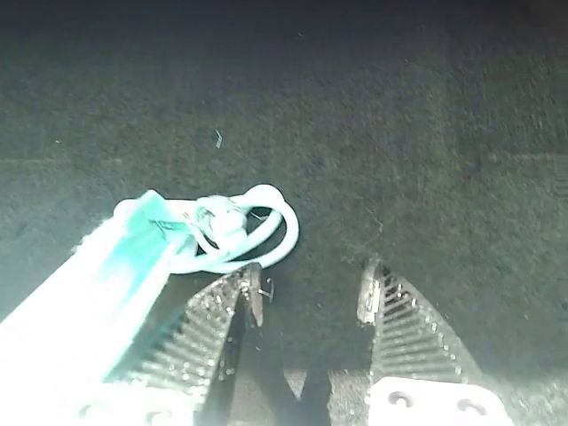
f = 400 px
Q1. Check whether the distance from the camera to pixel (478, 114) exceeds 12 inches. (yes/no)
A1. No

Q2. I want to know how far pixel (391, 188) is from the camera. Use inches.
A2. 7.5 inches, roughly.

Q3. Camera distance of pixel (61, 47)? Use inches.
A3. Pixel (61, 47) sits about 8.5 inches away.

Q4. Depth ordering question: pixel (155, 338) in front of pixel (466, 188) relative to the camera? (yes/no)
A4. Yes

